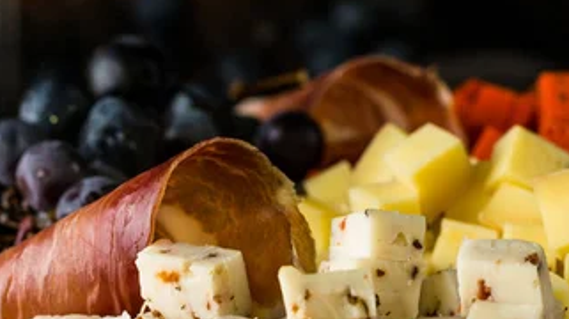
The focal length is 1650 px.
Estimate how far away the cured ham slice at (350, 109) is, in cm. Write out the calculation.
Edge pixels: (239, 115), (438, 75)
Real span ~ 5.0 cm
Span in pixels = sqrt((438 - 239)**2 + (115 - 75)**2) = 203 px
Depth = focal length * real span / span in pixels = 1650 * 5.0 / 203 = 40.6 cm
